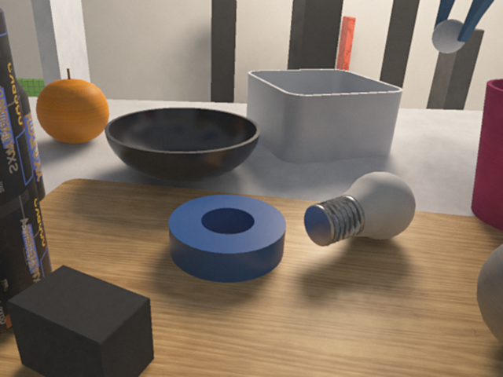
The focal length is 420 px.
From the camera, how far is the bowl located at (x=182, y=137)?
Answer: Around 40.4 cm.
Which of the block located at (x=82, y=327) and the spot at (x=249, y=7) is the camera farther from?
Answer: The spot at (x=249, y=7).
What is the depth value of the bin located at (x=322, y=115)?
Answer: Around 38.1 cm.
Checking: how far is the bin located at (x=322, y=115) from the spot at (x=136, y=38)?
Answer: Around 330.3 cm.
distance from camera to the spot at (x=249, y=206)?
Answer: Around 26.8 cm.
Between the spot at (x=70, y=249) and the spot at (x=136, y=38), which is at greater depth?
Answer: The spot at (x=136, y=38).
